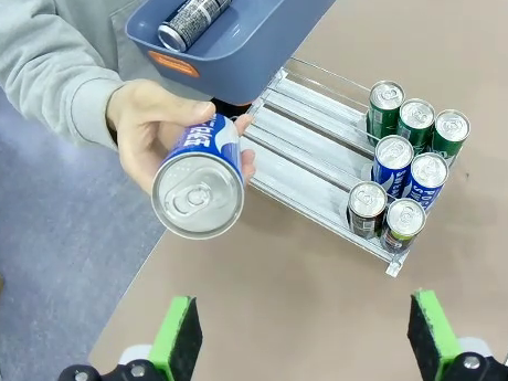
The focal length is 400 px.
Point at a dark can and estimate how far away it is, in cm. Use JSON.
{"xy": [201, 9], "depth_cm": 51.2}
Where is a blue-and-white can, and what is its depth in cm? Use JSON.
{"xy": [427, 177], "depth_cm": 50.5}
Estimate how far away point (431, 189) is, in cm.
50.5
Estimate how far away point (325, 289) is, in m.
0.599
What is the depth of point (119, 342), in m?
0.590
